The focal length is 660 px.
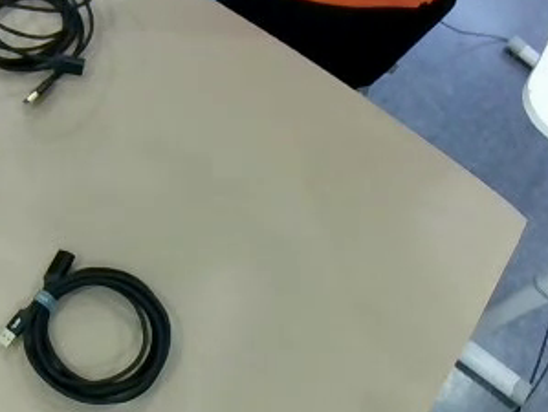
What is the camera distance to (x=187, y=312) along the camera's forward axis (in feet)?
1.869

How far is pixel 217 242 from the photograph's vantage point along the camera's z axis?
60.2cm

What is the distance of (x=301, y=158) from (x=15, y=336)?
31.9 cm

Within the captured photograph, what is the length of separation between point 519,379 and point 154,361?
1.277 m

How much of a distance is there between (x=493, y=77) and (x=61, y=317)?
5.709 ft

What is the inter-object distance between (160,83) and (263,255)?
206 millimetres

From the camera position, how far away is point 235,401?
54.7 cm

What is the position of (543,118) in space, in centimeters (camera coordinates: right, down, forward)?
(33.3, -11.4, 77.4)

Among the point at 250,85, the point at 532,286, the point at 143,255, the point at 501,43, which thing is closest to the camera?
the point at 143,255

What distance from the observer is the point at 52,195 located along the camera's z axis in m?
0.588

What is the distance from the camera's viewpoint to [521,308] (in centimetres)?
118.9

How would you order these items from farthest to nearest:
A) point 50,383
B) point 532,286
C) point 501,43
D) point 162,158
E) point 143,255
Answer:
point 501,43, point 532,286, point 162,158, point 143,255, point 50,383

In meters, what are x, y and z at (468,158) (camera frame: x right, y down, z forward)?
(0.547, -0.140, 1.820)

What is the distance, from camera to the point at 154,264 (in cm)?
58.1

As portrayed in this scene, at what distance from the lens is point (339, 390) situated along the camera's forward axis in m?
0.569

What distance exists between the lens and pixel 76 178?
1.968 ft

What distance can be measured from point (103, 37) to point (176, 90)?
0.333 feet

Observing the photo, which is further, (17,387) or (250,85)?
(250,85)

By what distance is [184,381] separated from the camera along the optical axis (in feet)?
1.789

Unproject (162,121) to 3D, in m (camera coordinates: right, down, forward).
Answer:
(-0.108, -0.084, 0.641)

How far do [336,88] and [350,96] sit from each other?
0.017 metres

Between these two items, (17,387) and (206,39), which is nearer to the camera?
(17,387)
